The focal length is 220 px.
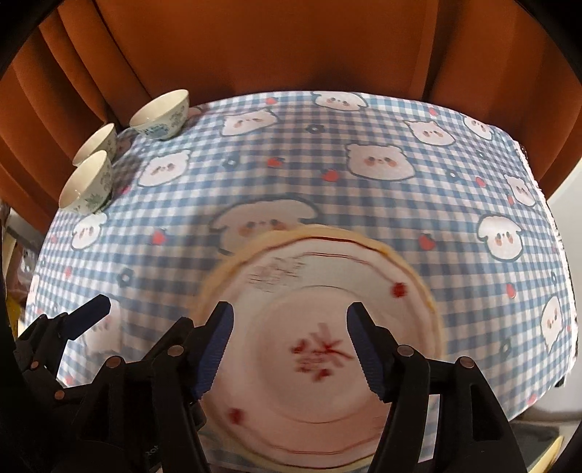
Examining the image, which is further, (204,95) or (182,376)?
(204,95)

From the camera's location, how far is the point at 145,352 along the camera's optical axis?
189 mm

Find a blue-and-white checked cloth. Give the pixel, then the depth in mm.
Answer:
(364, 204), 248 mm

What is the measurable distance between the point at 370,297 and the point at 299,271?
61 millimetres

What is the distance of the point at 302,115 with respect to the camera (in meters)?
0.340

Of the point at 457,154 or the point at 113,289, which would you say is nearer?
the point at 113,289

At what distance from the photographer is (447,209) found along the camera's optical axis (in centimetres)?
23.8

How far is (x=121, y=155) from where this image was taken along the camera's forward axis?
357 millimetres

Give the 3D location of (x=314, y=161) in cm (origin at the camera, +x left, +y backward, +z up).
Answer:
(-3.5, -28.5, 11.9)

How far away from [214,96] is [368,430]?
0.589m

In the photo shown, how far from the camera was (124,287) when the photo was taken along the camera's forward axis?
0.224m

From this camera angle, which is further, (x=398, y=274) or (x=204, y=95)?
(x=204, y=95)

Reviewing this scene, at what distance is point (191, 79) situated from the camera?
336 mm

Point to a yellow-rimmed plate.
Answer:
(405, 268)

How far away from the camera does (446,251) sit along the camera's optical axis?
21.4cm

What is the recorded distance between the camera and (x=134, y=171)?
320 millimetres

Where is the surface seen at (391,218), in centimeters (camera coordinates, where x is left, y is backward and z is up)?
(-11.8, -23.8, 3.6)

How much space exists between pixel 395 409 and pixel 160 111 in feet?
1.719

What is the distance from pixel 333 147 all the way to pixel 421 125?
0.207 meters
